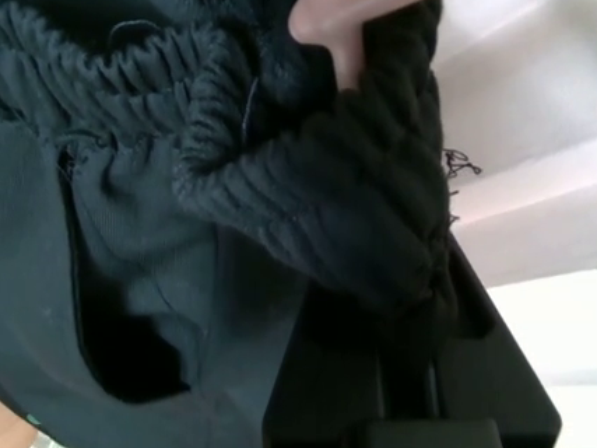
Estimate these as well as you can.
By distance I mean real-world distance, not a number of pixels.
how far is it pixel (122, 125) to pixel (39, 55)
About 1.2 in, straight-line.
Tell me if pixel (108, 119) is nearer to the camera than 10 in. (yes/no)
yes
Can you tell how far pixel (122, 125) is from the camera?
Close to 5.4 in.
